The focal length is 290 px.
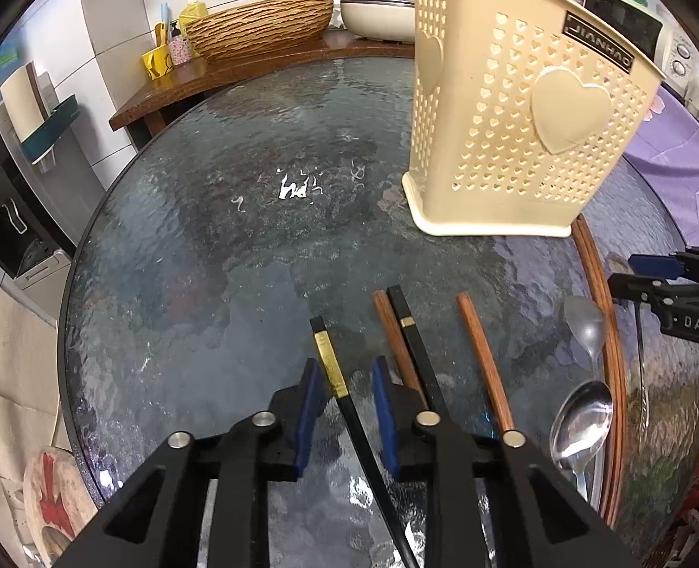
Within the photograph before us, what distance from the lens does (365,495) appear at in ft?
0.325

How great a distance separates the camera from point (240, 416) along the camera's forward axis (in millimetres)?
118

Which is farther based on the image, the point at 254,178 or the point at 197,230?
the point at 254,178

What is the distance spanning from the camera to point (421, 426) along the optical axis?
72 millimetres

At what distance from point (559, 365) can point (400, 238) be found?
0.405 ft

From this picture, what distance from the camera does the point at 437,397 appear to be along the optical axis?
12.0 centimetres

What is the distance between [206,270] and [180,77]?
68.0 cm

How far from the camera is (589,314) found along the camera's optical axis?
138mm

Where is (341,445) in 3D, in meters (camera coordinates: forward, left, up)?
(0.112, 0.003, -0.071)

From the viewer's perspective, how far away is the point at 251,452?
60mm

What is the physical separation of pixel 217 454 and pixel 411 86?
0.436m

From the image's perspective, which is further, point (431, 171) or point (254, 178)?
point (254, 178)

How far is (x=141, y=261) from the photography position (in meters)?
0.169

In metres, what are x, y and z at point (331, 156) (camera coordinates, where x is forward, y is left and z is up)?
(0.220, 0.014, 0.106)

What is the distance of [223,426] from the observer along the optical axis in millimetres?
115

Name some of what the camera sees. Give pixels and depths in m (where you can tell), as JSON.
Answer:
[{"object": "glass table", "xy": [209, 258]}, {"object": "cream heart-pattern utensil holder", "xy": [524, 132], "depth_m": 0.103}, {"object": "gold band", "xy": [330, 369]}, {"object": "shiny spoon", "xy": [580, 425]}]

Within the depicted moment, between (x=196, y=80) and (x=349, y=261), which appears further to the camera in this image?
(x=196, y=80)

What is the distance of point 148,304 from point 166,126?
0.301 metres
